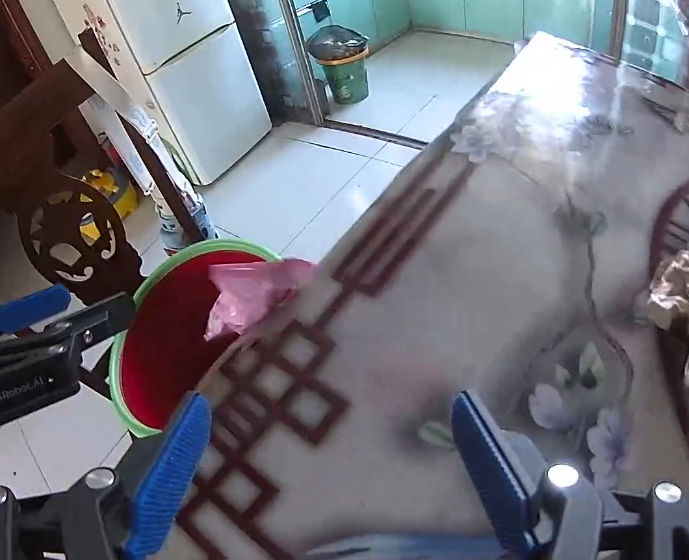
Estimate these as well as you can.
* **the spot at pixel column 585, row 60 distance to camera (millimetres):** 473
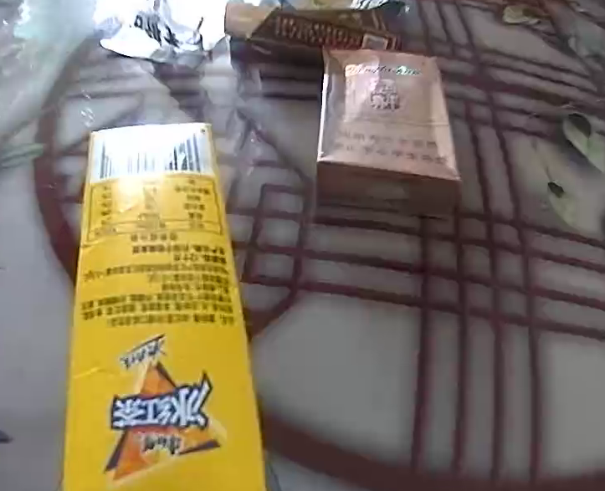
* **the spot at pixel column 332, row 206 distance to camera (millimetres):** 206
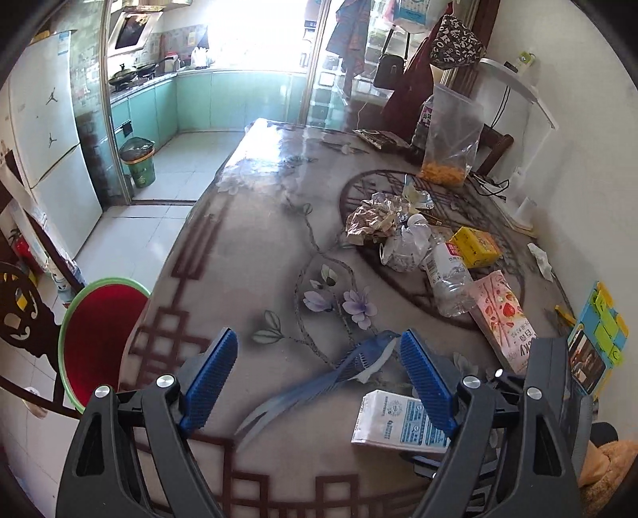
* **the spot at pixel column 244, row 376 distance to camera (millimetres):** 213
